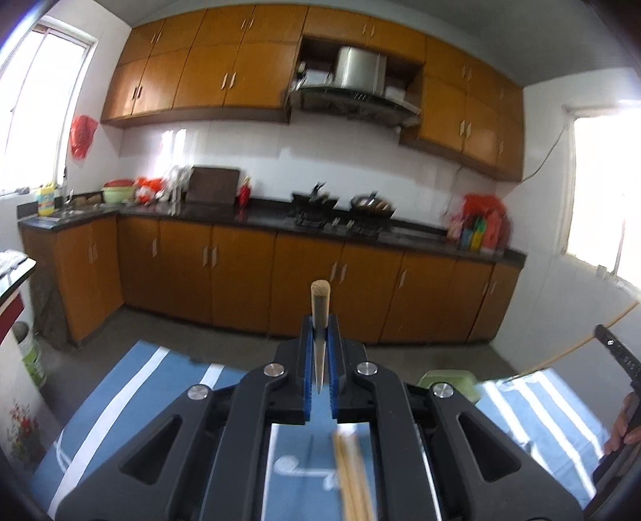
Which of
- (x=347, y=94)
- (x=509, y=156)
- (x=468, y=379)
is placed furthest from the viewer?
(x=509, y=156)

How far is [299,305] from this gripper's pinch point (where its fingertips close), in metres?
1.404

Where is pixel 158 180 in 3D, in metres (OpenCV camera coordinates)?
(-1.361, -0.679, 1.671)

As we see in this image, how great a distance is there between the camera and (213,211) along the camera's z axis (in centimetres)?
150.4

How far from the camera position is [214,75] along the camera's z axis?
3.989 feet

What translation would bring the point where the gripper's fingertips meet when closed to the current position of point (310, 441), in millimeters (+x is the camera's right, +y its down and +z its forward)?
(-15, 259, 195)

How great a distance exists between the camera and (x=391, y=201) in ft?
6.341

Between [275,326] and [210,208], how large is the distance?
93.8 cm

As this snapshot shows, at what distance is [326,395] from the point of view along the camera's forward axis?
1.429 ft

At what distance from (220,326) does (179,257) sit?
1.738 ft

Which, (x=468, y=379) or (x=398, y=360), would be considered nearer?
(x=468, y=379)

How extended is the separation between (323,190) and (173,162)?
1.322 m

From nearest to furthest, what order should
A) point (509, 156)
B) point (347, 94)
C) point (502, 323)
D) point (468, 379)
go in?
point (468, 379)
point (347, 94)
point (509, 156)
point (502, 323)

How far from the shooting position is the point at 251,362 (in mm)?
1327

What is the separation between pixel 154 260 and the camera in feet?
4.444

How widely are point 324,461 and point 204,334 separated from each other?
56.64 inches

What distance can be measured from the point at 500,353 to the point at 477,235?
1.076 meters

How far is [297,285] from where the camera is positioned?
57.81 inches

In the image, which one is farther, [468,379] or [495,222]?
[495,222]

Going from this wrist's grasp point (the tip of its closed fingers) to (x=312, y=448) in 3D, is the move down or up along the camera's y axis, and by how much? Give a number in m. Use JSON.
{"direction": "down", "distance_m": 0.264}

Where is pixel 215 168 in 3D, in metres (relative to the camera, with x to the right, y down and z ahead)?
(-0.821, -0.729, 1.722)

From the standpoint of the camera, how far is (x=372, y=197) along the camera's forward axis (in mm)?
1582

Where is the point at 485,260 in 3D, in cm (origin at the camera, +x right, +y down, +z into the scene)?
(121.2, -0.6, 151.1)

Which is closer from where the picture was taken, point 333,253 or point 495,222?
point 333,253

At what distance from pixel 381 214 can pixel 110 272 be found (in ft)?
6.311

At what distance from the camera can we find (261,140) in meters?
1.730

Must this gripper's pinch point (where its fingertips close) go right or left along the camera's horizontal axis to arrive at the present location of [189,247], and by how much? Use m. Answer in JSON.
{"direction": "left", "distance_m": 0.791}
